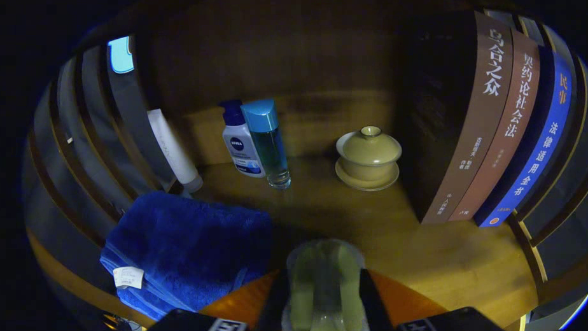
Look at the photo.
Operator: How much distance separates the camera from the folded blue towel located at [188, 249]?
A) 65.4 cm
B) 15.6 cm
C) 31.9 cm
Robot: B) 15.6 cm
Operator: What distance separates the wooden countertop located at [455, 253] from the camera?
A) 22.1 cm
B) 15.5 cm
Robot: B) 15.5 cm
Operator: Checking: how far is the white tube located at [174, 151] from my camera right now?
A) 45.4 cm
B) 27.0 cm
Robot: B) 27.0 cm
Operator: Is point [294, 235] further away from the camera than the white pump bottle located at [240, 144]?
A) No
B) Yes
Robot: A) No
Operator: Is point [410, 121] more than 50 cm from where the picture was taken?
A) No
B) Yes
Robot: A) No
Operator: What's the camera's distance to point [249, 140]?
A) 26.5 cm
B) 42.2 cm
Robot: A) 26.5 cm
